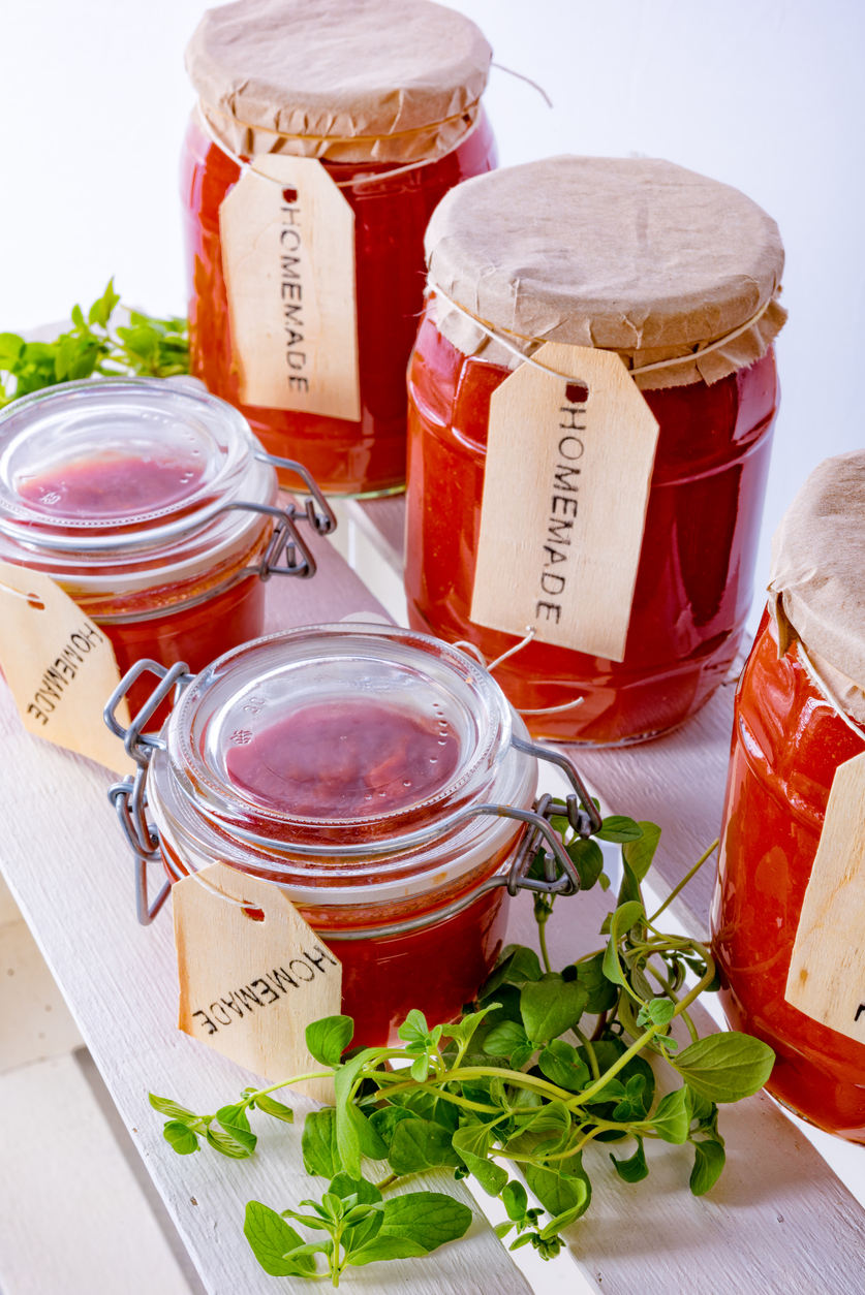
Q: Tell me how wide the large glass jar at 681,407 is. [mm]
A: 102
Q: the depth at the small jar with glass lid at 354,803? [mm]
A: 507
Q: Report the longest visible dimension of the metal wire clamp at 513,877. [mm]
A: 115
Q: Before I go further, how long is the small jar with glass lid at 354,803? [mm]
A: 124
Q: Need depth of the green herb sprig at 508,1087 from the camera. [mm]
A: 514
